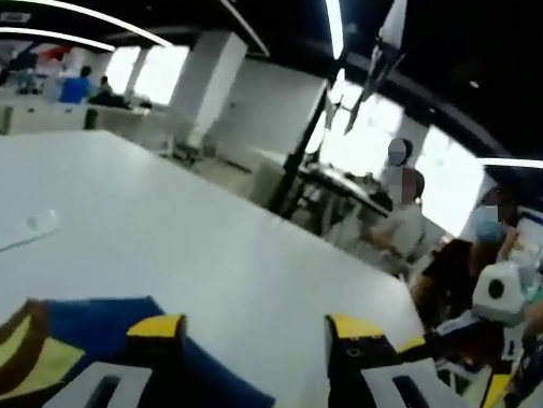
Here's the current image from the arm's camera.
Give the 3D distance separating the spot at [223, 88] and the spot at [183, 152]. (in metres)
1.74 m

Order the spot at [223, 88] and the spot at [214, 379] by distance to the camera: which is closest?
the spot at [214, 379]

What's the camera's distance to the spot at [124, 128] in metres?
1.98 m

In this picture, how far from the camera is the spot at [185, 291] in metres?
0.22 m

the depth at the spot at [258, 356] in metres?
0.18 m

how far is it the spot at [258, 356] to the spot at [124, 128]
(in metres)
2.57 m

